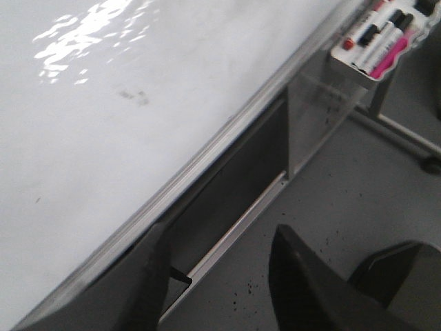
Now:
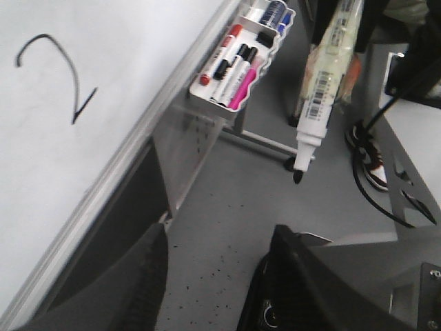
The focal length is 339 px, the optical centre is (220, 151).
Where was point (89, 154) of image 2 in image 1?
[236, 87]
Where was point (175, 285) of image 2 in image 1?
hidden
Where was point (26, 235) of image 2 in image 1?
[182, 139]
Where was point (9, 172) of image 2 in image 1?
[179, 87]
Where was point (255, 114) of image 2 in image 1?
[397, 100]
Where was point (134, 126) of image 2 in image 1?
[276, 71]
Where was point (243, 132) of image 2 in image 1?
[379, 115]
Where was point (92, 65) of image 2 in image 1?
[252, 10]
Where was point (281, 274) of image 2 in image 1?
on the gripper
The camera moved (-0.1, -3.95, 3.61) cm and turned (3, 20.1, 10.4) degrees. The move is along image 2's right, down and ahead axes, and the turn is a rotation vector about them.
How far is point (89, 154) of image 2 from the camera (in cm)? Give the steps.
Match in image 1: (236, 87)
Lens distortion: small
Corrected for the turn = (236, 87) rotated by (-3, -20.1, -10.4) degrees = (104, 112)
Parallax in y = 112 - 154 = -42 px
Pixels from centre = 112 - 151 = -39 px
Depth = (focal length · move down - pixels from centre · move ahead) / parallax = (339 · (-3.95) - (-39) · 3.61) / (-42) = (-1339.05 - (-140.79)) / (-42) = -1198.26 / (-42) = 28.5 cm
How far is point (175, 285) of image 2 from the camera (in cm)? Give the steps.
Match in image 1: hidden, so can't triangulate
Estimated depth ≈ 104.4 cm
